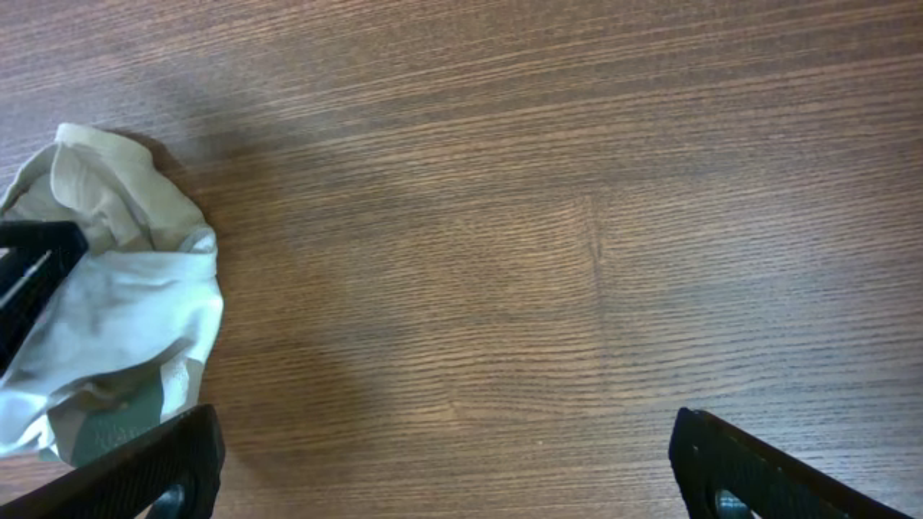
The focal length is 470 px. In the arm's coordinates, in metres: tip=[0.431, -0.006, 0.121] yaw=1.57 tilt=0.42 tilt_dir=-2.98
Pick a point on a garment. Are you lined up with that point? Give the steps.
Garment: at (123, 309)
Spot straight below the gripper: (478, 325)
Offset right in the image ≈ -0.161 m
Offset up in the image ≈ 0.009 m
Image right, in the arm's axes = (cos(yaw), sin(yaw)) = (cos(1.57), sin(1.57)) = (0.001, 1.000)
Image up, in the arm's axes = (-sin(yaw), cos(yaw)) = (-1.000, 0.001)
Move = offset right · image right + offset up · image up = -0.161 · (0.001, 1.000) + 0.009 · (-1.000, 0.001) = (-0.009, -0.161) m
Target = tip + move = (0.431, -0.006) + (-0.009, -0.161) = (0.422, -0.167) m
Length of the move = √((-0.009)² + (-0.161)²) = 0.161 m
Lined up (within 0.02 m)? 0.161 ≥ 0.02, so no
